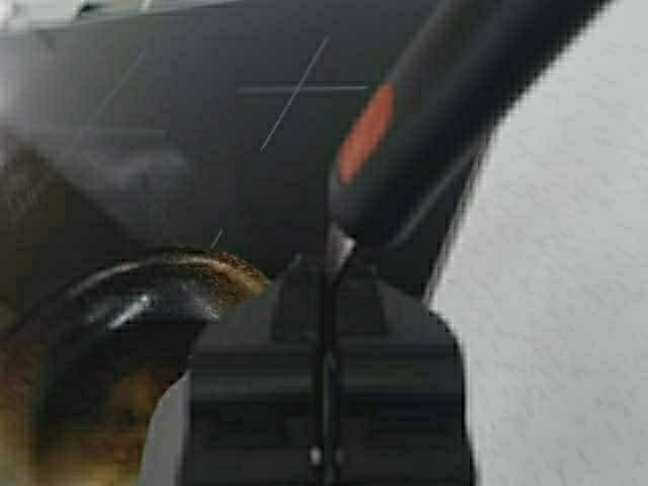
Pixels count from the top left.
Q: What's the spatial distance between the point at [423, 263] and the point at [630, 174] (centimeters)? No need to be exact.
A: approx. 13 centimeters
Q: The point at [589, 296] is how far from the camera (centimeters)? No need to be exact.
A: approx. 34 centimeters
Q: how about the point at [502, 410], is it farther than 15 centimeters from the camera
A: yes
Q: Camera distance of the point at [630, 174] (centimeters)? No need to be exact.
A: approx. 37 centimeters
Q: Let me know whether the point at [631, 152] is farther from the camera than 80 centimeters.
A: no
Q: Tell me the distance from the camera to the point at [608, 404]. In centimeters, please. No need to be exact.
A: approx. 30 centimeters
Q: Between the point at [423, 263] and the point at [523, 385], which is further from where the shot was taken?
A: the point at [423, 263]
